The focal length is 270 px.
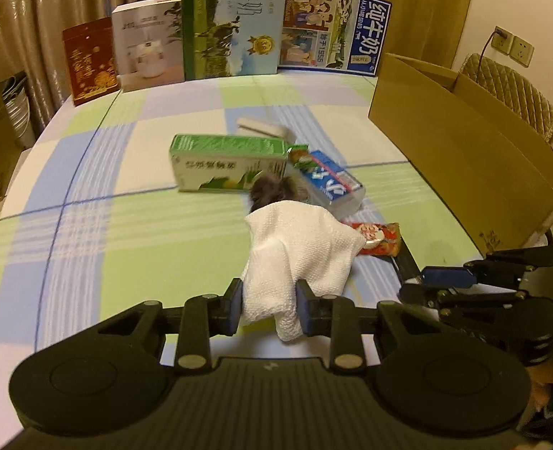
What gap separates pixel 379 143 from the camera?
0.38 m

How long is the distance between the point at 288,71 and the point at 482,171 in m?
0.48

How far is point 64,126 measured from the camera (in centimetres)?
34.8

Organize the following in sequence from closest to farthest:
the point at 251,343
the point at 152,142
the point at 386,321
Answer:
the point at 386,321 < the point at 251,343 < the point at 152,142

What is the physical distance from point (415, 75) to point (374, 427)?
393 millimetres

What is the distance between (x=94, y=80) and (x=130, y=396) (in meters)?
0.58

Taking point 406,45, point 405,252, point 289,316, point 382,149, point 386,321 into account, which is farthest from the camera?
point 406,45

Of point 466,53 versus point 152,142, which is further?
point 466,53

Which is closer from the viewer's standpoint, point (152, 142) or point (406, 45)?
point (152, 142)

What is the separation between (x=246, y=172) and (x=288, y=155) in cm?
4.5

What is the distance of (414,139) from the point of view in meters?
0.34

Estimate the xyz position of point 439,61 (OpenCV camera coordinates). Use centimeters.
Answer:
(61.2, -60.3, 72.3)

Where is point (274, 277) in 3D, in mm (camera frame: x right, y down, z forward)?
(-1, 28, 141)

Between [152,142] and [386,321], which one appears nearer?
[386,321]

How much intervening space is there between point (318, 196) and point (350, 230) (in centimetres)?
8.4

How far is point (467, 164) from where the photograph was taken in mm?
254

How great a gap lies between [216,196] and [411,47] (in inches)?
33.07

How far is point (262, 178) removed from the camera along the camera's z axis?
248 mm

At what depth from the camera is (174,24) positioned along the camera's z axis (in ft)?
1.20

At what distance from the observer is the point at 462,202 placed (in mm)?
276

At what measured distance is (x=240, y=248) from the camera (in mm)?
239

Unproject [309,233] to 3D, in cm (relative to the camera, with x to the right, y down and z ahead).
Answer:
(2.1, 0.6, 17.0)

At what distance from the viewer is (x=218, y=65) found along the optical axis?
46.8cm
